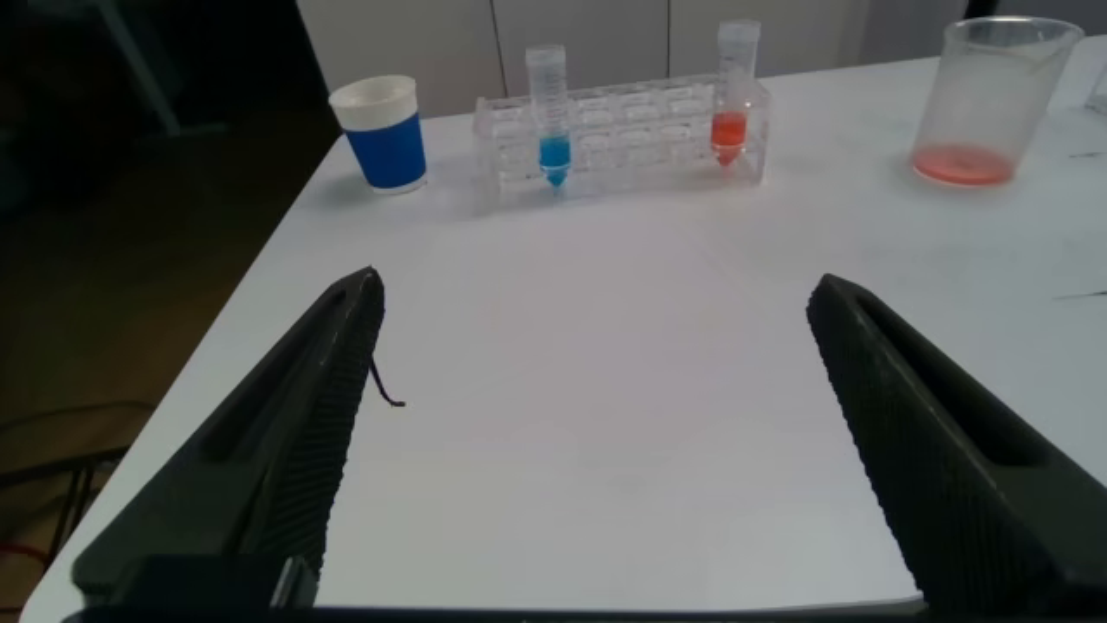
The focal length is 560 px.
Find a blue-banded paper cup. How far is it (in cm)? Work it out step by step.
Pixel: (383, 139)
Edges: (369, 77), (385, 192)
Apparent size = sqrt((385 - 369)^2 + (192 - 77)^2) = 116 px
True size ≈ 10.8 cm
Depth = focal length * true size / apparent size = 560 * 10.8 / 116 = 52.1 cm
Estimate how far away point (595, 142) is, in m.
0.452
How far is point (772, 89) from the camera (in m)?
0.618
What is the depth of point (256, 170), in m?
2.559
